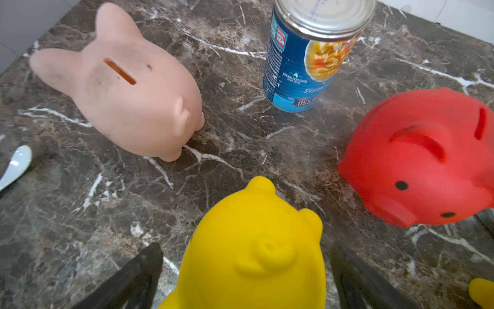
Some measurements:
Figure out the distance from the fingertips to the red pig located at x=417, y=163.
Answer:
About 0.133 metres
